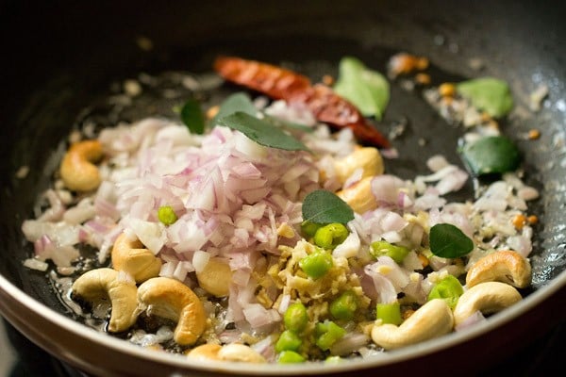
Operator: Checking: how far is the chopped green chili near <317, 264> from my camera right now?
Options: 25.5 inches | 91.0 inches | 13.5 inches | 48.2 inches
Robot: 13.5 inches
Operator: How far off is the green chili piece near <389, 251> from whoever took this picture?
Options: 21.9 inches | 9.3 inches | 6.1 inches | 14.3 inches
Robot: 14.3 inches
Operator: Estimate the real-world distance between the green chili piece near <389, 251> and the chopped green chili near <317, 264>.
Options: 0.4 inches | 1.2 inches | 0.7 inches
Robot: 1.2 inches
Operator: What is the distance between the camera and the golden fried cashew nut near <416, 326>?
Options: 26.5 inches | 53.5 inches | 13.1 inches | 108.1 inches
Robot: 13.1 inches
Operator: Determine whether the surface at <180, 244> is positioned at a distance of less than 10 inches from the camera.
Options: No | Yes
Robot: No
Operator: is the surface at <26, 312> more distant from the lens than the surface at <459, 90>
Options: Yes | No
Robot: No
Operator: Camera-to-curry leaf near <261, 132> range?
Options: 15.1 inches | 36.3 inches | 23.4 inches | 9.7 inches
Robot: 15.1 inches
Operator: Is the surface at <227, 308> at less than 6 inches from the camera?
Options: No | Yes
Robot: No
